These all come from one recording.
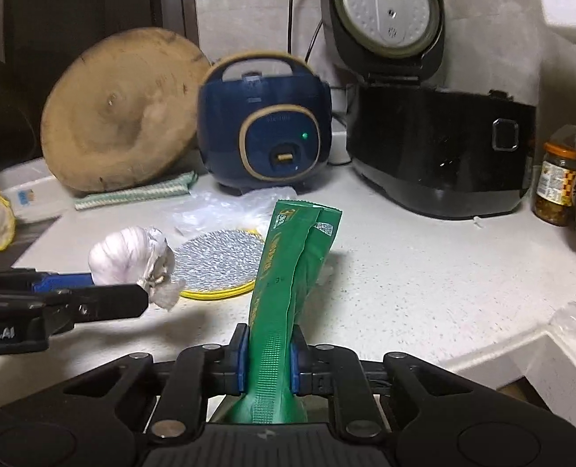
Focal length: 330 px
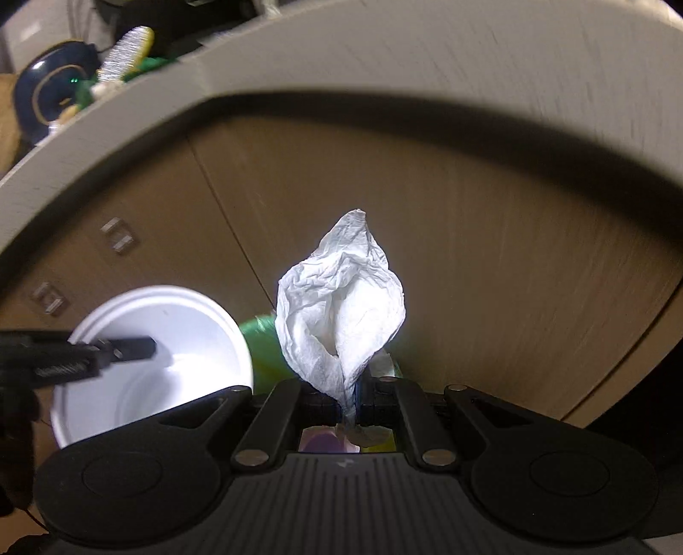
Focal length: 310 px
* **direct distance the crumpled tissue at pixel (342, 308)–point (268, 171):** 26 cm
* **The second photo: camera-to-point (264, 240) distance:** 41 cm
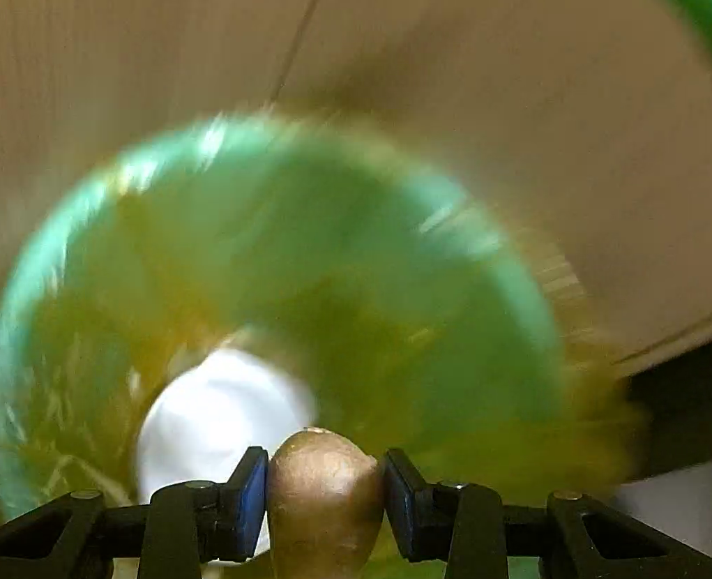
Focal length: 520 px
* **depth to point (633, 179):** 27 cm
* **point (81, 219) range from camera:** 24 cm
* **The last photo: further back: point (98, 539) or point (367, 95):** point (367, 95)
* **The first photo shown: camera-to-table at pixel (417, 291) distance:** 26 cm
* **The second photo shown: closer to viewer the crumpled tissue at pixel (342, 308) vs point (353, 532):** point (353, 532)
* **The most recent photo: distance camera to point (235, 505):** 10 cm
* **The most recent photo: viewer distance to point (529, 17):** 22 cm
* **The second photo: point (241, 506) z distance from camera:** 4 cm
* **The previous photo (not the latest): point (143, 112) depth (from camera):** 23 cm
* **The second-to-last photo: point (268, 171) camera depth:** 31 cm
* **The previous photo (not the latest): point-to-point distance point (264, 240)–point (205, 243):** 8 cm
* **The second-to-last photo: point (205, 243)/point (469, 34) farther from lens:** point (205, 243)
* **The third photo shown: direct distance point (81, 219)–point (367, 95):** 17 cm
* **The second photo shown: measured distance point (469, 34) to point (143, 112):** 29 cm
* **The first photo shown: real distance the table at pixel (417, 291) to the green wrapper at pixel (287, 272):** 16 cm
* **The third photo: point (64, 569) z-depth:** 6 cm
